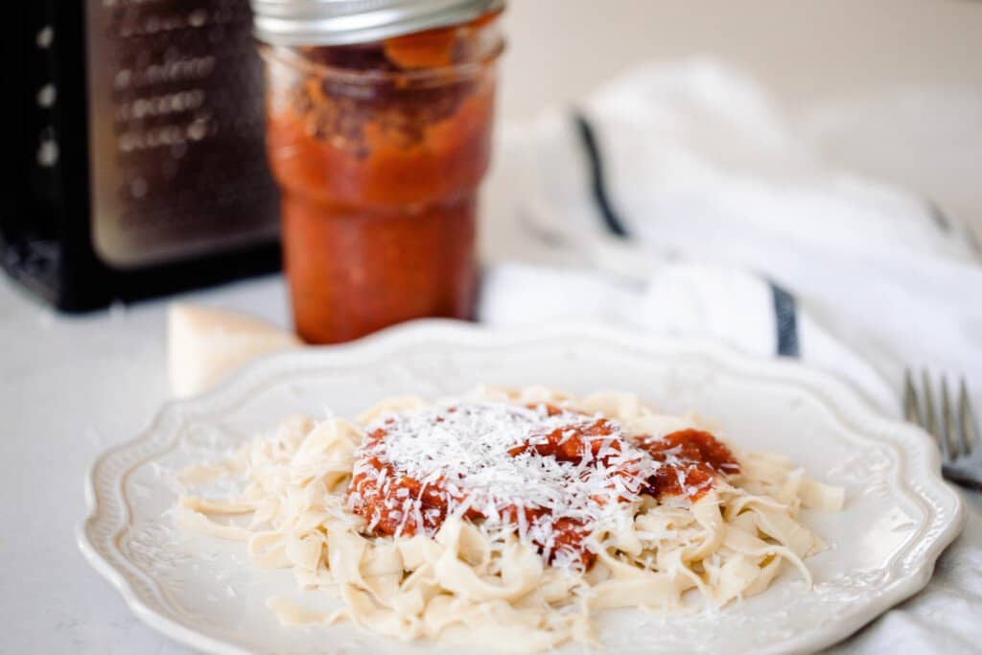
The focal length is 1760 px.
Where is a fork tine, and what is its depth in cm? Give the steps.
Position in the image: (933, 416)
Edge pixels: (922, 369), (945, 460)
Size in pixels = sqrt((945 - 922)^2 + (460 - 369)^2) = 94 px
Physical size ≈ 3.1 cm
Distance = focal length * physical size / size in pixels = 1760 * 3.1 / 94 = 58.0 cm
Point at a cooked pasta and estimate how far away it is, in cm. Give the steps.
Position in the image: (512, 515)
Edge pixels: (177, 515), (835, 509)
Size in pixels = sqrt((835 - 177)^2 + (515 - 509)^2) = 658 px
Physical size ≈ 18.3 cm
Distance = focal length * physical size / size in pixels = 1760 * 18.3 / 658 = 48.9 cm
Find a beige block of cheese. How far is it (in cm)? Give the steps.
Position in the image: (215, 344)
Edge pixels: (167, 355), (292, 334)
Size in pixels = sqrt((292 - 167)^2 + (355 - 334)^2) = 127 px
Physical size ≈ 4.4 cm
Distance = focal length * physical size / size in pixels = 1760 * 4.4 / 127 = 61.0 cm
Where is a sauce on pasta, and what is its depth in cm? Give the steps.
Position in the image: (522, 472)
Edge pixels: (354, 475), (736, 468)
Size in pixels = sqrt((736 - 354)^2 + (475 - 468)^2) = 382 px
Physical size ≈ 10.8 cm
Distance = focal length * physical size / size in pixels = 1760 * 10.8 / 382 = 49.8 cm
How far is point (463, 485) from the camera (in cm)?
48.8
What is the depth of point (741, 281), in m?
0.63
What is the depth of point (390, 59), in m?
0.59
